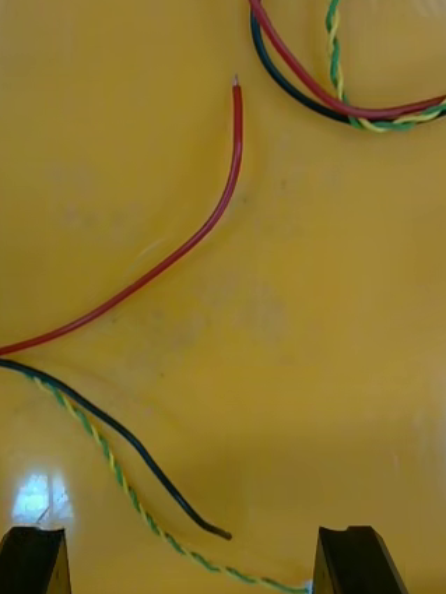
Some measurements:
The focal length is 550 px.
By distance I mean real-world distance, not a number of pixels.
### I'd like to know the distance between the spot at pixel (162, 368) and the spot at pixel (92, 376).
Roughly 1.8 centimetres.

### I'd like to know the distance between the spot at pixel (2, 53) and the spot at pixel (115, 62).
Roughly 2.4 centimetres.

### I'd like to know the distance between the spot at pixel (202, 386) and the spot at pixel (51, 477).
Roughly 4.9 centimetres.

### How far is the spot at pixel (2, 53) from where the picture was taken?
It's 11.2 centimetres away.

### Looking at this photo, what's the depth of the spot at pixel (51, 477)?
14.8 centimetres.

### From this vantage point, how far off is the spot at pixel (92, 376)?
That's 13.9 centimetres.

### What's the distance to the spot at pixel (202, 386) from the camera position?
The depth is 14.0 centimetres.

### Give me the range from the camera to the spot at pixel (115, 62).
It's 11.4 centimetres away.

